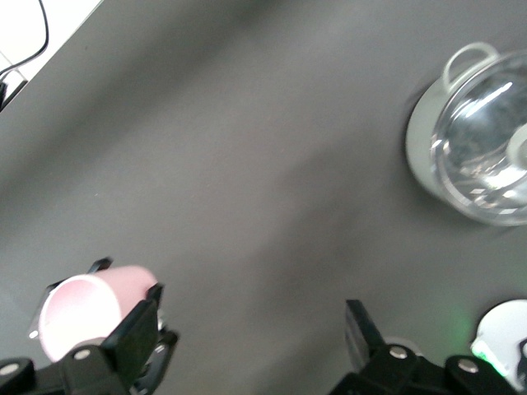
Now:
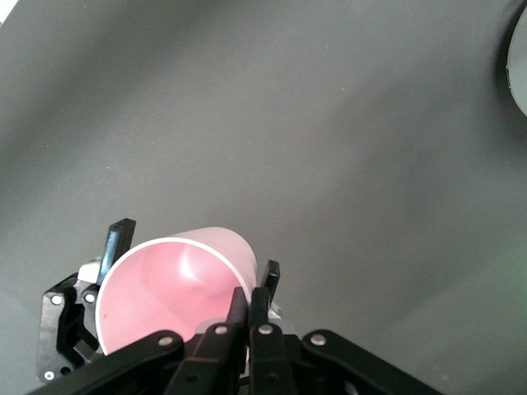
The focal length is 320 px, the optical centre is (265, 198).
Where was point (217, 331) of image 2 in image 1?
on the gripper
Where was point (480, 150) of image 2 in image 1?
[394, 207]
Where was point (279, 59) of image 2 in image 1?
[233, 124]
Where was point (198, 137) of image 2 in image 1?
[168, 177]
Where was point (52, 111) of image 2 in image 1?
[57, 148]
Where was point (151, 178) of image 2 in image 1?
[129, 206]
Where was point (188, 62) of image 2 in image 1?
[164, 120]
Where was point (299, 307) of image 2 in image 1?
[244, 325]
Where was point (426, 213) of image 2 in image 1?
[351, 255]
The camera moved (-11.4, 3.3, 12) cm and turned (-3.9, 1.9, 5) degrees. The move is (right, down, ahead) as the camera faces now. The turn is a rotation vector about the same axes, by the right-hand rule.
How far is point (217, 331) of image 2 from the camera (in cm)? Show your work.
Same point in image 1: it moves with the camera, so can't triangulate
Depth ≈ 11.9 cm
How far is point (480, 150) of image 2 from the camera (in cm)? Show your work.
Same point in image 1: (394, 207)
Lens distortion: small
Without the rotation = (394, 207) rotated by (3.9, -1.9, -5) degrees = (381, 175)
Disparity in x = 381 - 480 = -99 px
Pixels from centre = 381 - 265 = 116 px
Depth = (focal length × move right - pixels from centre × move ahead) / disparity = (320 × (-11.4) - 116 × 12) / (-99) = (-3648 - 1392) / (-99) = -5040 / (-99) = 50.9 cm
